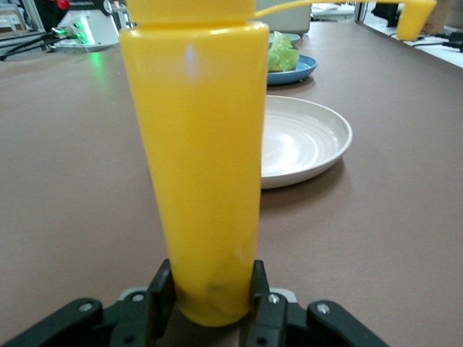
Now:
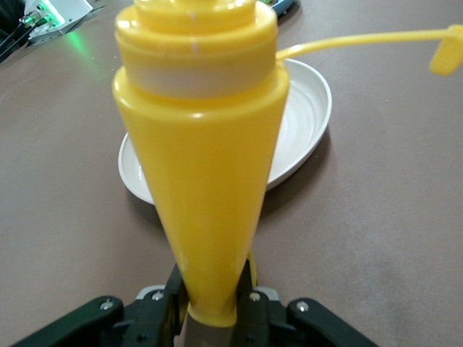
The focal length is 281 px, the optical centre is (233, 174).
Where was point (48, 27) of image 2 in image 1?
[75, 43]
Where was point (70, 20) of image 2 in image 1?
[99, 43]
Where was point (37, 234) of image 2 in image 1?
[45, 187]
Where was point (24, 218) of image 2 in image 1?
[31, 173]
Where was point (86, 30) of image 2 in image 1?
[112, 54]
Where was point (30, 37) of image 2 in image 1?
[53, 46]
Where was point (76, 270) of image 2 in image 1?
[90, 220]
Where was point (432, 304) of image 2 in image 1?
[441, 283]
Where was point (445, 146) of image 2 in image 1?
[439, 184]
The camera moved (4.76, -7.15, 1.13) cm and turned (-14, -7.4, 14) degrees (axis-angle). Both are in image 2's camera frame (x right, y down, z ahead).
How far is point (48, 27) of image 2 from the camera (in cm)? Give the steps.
Match in image 1: (75, 43)
Lens distortion: small
With the camera's turn undone = (75, 43) rotated by (14, 7.4, -14) degrees = (66, 5)
Shift in y = 5 − 27 = -22 px
Pixels from centre = 5 − 174 = -169 px
Depth = (focal length × move down − pixels from centre × move ahead) / shift = (281 × (-7.15) − (-169) × 1.13) / (-22) = (-2009.15 − (-190.97)) / (-22) = -1818.18 / (-22) = 82.6 cm
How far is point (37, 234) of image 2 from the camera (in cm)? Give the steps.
Match in image 1: (45, 187)
Lens distortion: small
With the camera's turn undone = (45, 187) rotated by (14, 7.4, -14) degrees = (93, 158)
Shift in y = 158 − 234 = -76 px
Pixels from centre = 158 − 174 = -16 px
Depth = (focal length × move down − pixels from centre × move ahead) / shift = (281 × (-7.15) − (-16) × 1.13) / (-76) = (-2009.15 − (-18.08)) / (-76) = -1991.07 / (-76) = 26.2 cm
